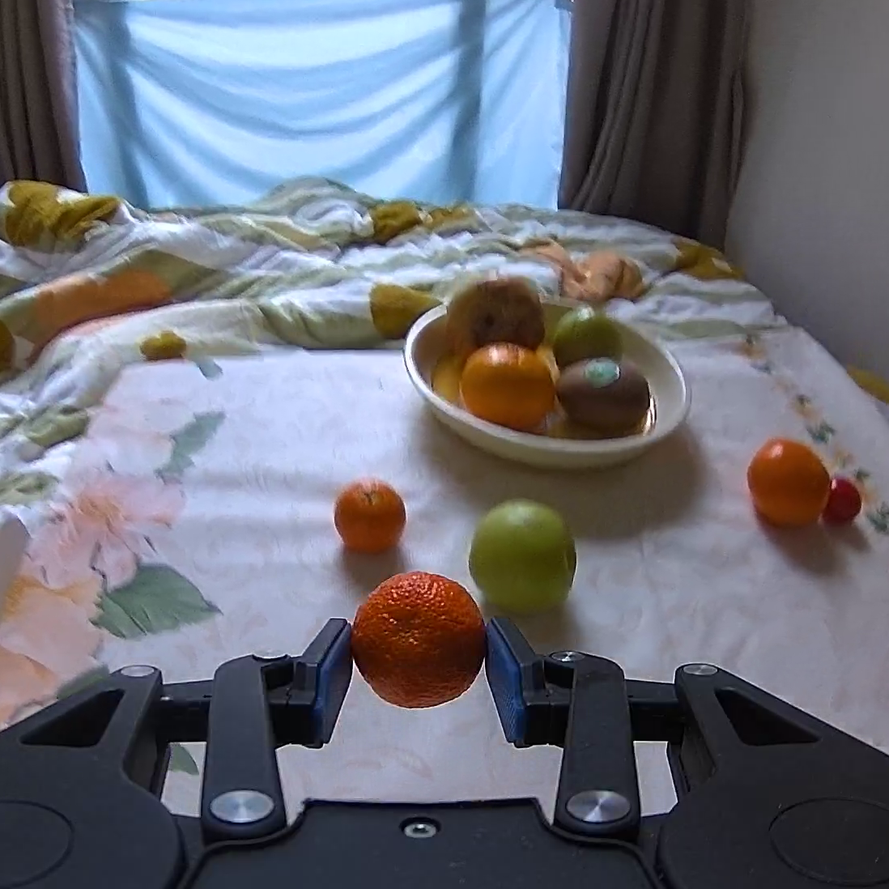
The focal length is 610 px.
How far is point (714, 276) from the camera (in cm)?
105.2
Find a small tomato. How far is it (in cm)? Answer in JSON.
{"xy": [843, 499], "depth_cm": 32.3}
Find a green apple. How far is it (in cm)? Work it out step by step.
Location: (523, 555)
Opposite edges: (522, 499), (522, 614)
Size in the image = 614 - 499 = 115 px
True size ~ 5.2 cm
Depth = focal length * true size / size in the image = 610 * 5.2 / 115 = 27.6 cm
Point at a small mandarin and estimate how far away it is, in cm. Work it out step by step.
Location: (369, 516)
Opposite edges: (370, 478), (370, 555)
Size in the image = 555 - 478 = 77 px
True size ~ 3.8 cm
Depth = focal length * true size / size in the image = 610 * 3.8 / 77 = 30.1 cm
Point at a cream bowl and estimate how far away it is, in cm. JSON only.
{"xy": [667, 409], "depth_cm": 37.8}
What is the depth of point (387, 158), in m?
1.403
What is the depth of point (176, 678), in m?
0.252
